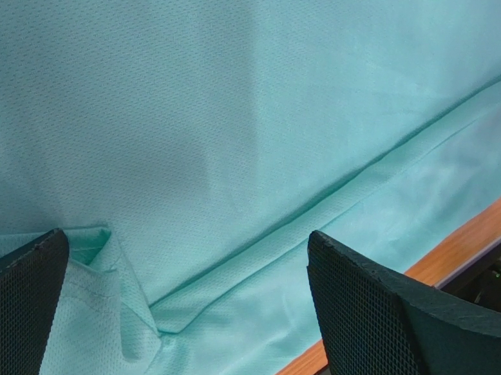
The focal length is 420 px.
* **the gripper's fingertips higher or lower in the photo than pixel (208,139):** Lower.
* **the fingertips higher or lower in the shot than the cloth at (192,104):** Lower.
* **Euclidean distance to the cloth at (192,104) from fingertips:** 0.05 metres.
